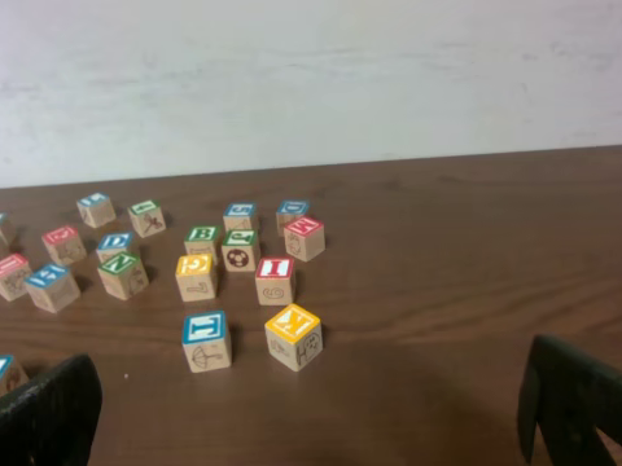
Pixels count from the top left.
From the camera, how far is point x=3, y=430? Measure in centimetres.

I'd say 6.6 centimetres.

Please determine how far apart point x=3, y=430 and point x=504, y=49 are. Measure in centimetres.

Somewhere around 61.9 centimetres.

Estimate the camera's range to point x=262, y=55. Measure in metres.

About 0.542 metres from the camera.

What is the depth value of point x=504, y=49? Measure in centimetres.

53.9 centimetres or so.

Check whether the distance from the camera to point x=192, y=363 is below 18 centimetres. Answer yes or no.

No.

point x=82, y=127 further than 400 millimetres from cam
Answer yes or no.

Yes.

